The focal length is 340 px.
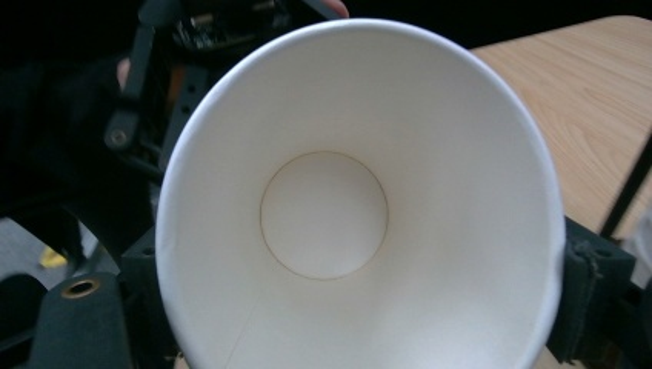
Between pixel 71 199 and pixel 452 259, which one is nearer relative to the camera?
pixel 452 259

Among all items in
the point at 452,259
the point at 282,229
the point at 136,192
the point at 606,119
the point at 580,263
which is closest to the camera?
the point at 580,263

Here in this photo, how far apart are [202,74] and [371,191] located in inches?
3.38

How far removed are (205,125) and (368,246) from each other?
8.5 cm

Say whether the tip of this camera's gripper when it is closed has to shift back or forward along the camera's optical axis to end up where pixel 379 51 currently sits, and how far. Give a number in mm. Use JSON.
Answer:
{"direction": "back", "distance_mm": 38}

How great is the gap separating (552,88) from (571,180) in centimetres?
15.7

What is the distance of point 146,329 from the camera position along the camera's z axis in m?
0.063

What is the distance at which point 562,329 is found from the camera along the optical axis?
0.068 metres

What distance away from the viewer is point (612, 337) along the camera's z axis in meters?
0.063

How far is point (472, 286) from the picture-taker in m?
0.085

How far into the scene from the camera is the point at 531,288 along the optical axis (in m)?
0.070

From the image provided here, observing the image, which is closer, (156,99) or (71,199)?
(156,99)

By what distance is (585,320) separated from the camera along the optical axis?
0.209 ft

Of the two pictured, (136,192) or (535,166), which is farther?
(136,192)

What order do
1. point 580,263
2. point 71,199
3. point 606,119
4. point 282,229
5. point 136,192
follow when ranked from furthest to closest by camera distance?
1. point 136,192
2. point 71,199
3. point 606,119
4. point 282,229
5. point 580,263

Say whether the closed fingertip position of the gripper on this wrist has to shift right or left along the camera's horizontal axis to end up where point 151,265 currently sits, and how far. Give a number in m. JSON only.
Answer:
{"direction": "left", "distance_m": 0.042}

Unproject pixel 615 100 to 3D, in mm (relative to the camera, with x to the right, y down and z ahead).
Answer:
(288, -83, 328)

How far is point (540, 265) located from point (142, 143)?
0.442ft

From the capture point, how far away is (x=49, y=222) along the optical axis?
3.459 feet

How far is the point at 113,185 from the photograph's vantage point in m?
0.370

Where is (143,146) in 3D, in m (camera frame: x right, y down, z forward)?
(-0.071, -0.015, 0.130)

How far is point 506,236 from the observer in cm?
7.7

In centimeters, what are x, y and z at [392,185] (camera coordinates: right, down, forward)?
(2.4, 0.0, 11.8)

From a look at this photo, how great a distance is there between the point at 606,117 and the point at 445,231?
32.6cm

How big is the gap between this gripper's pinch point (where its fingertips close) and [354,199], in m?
0.018

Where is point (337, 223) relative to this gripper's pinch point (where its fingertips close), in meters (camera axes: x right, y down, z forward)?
(-0.004, 0.009, 0.020)

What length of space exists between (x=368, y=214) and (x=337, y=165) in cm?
2.3
